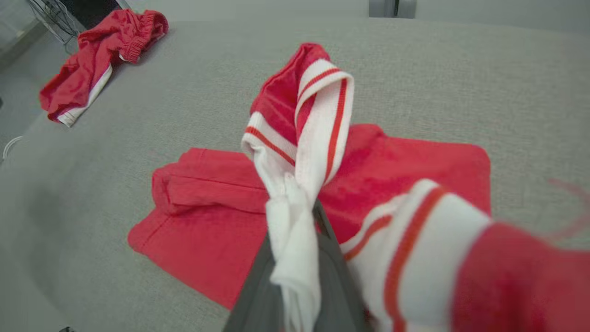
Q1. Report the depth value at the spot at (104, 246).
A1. roughly 22.7 cm

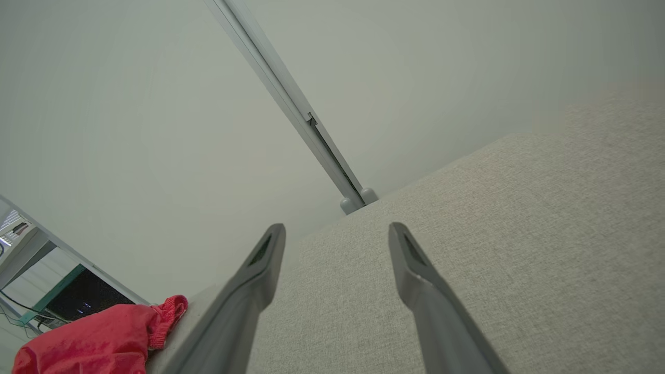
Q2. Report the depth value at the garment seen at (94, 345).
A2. roughly 36.1 cm

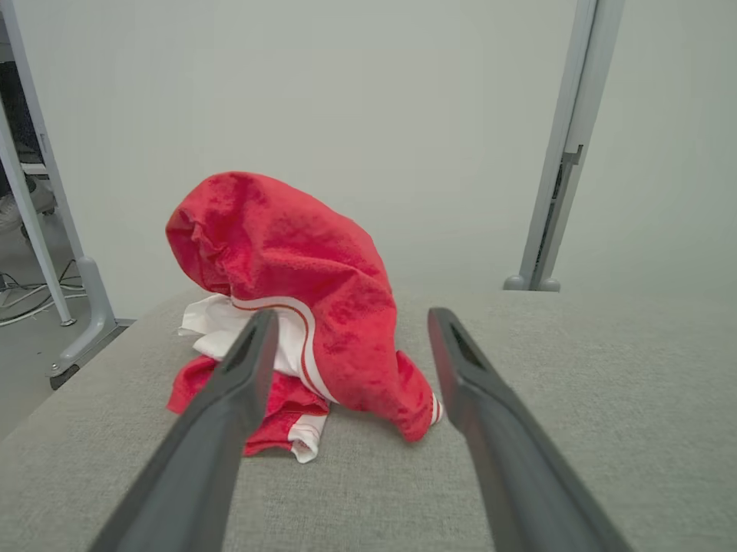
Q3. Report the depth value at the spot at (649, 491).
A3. roughly 20.7 cm

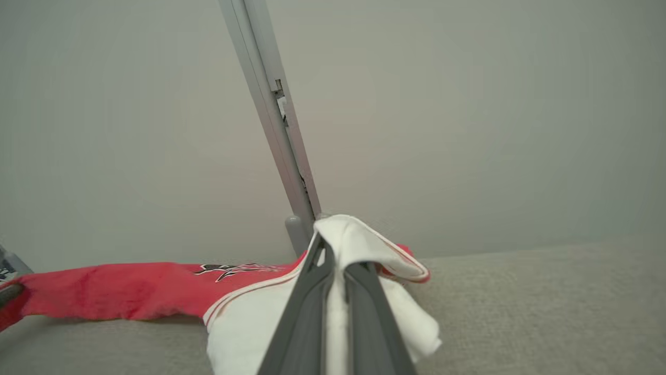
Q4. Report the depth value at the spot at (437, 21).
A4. roughly 32.6 cm

